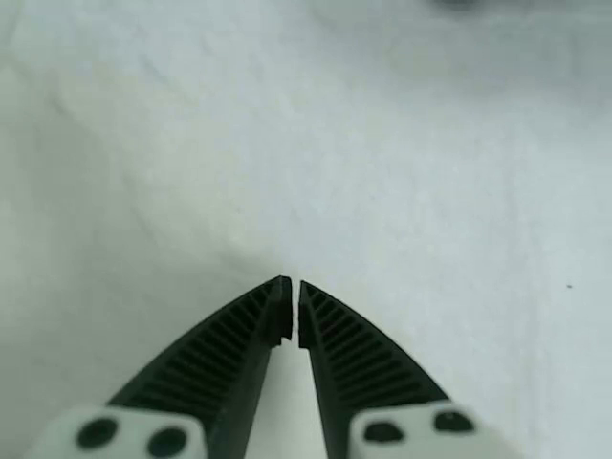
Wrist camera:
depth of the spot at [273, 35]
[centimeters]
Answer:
15.5
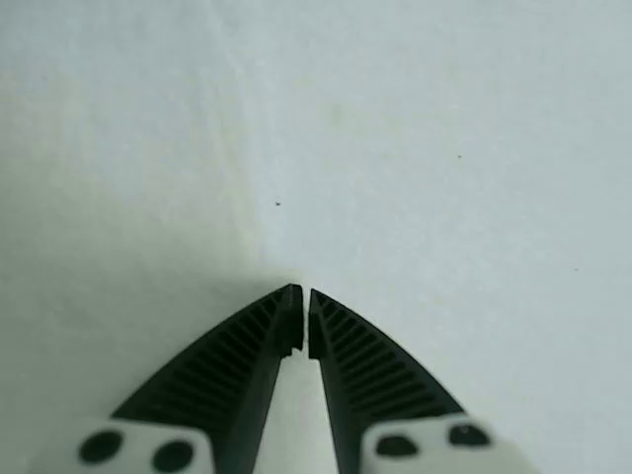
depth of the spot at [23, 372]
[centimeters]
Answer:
11.3
